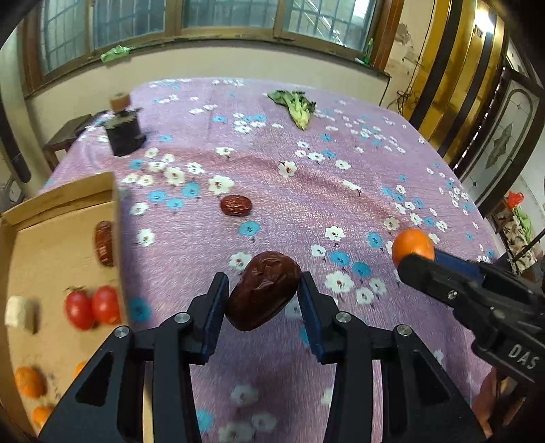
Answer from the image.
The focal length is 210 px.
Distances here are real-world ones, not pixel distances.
[INFO] the spot at pixel [220, 211]–the spot at pixel [345, 74] distance: 132.7 cm
[INFO] depth at the spot at pixel [200, 76]: 97.0 cm
[INFO] the spot at pixel [327, 268] distance to camera: 19.0 cm
[INFO] depth of the spot at pixel [220, 211]: 21.6 cm
